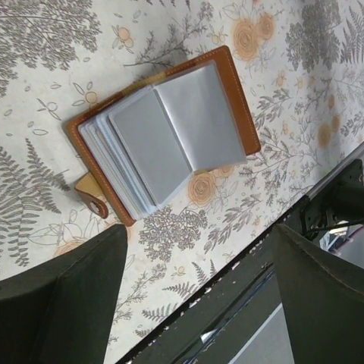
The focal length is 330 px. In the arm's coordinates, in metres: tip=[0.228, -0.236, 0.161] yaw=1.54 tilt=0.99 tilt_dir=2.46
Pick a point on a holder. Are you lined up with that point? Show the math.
Holder: pixel (164, 136)
Where the gripper would land if lowered straight down: (81, 190)
Gap right in the image ≈ 0.073 m
Gap up in the image ≈ 0.040 m
Image right, in the arm's axes = (cos(yaw), sin(yaw)) = (cos(1.54), sin(1.54)) = (0.031, 1.000)
Image up, in the arm's axes = (-sin(yaw), cos(yaw)) = (-1.000, 0.031)
Move = gap right × image right + gap up × image up = 0.073 × (0.031, 1.000) + 0.040 × (-1.000, 0.031) = (-0.038, 0.074) m
Target = tip + move = (0.228, -0.236) + (-0.038, 0.074) = (0.190, -0.162) m
Distance to move = √((-0.038)² + 0.074²) = 0.083 m
Lined up (within 0.02 m)? 0.083 ≥ 0.02, so no
